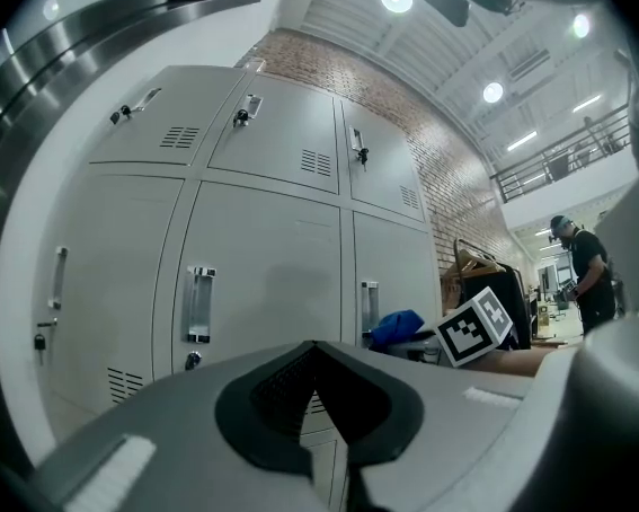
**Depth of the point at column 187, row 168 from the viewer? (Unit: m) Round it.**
0.24 metres

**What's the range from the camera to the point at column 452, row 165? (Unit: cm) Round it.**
240 centimetres

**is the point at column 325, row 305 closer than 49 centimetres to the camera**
yes

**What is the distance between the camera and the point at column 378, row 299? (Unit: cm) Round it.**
32 centimetres

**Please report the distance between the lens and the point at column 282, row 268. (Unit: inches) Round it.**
10 inches

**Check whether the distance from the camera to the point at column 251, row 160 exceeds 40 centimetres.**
no

